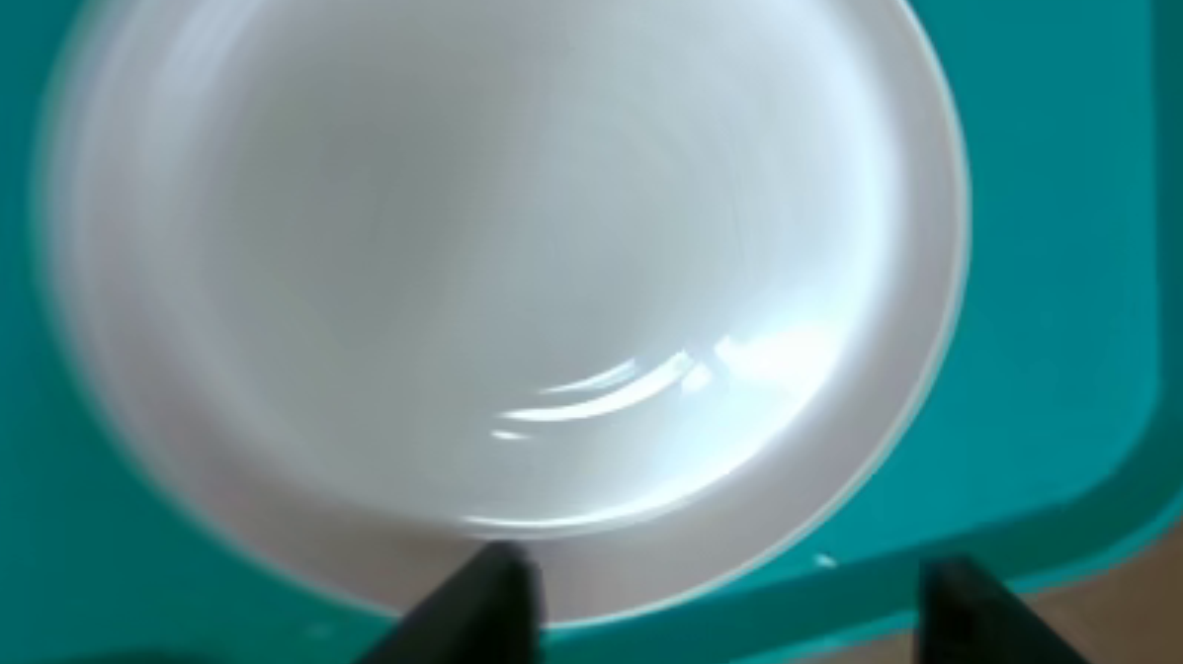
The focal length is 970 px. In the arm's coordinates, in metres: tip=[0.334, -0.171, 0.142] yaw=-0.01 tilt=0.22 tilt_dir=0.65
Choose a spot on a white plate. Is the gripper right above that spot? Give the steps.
White plate: at (508, 161)
Where the gripper would land: (622, 213)
Gap right in the picture ≈ -0.025 m
Gap up in the picture ≈ 0.013 m
Picture right, in the arm's axes = (cos(yaw), sin(yaw)) = (cos(-0.01), sin(-0.01)) = (1.000, -0.010)
Picture up, in the arm's axes = (-sin(yaw), cos(yaw)) = (0.010, 1.000)
Move = gap right · picture right + gap up · picture up = -0.025 · (1.000, -0.010) + 0.013 · (0.010, 1.000) = (-0.025, 0.013) m
Goal = tip + move = (0.334, -0.171) + (-0.025, 0.013) = (0.309, -0.158) m
Distance to move = √((-0.025)² + 0.013²) = 0.028 m
Lined up (within 0.02 m)? 0.028 ≥ 0.02, so no
